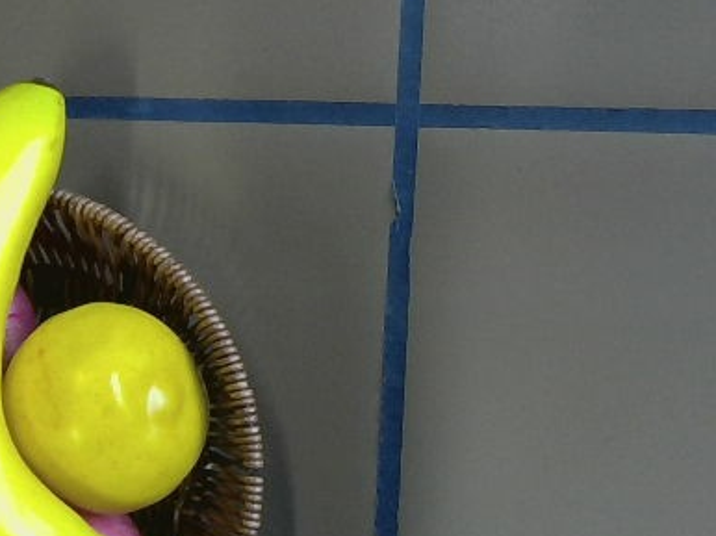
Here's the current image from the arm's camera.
- the yellow fruit @ (102, 392) real width: 0.075 m
- straight-line distance the yellow fruit @ (102, 392) to the basket @ (86, 256): 0.084 m
- the yellow fruit @ (102, 392) observed depth: 0.299 m
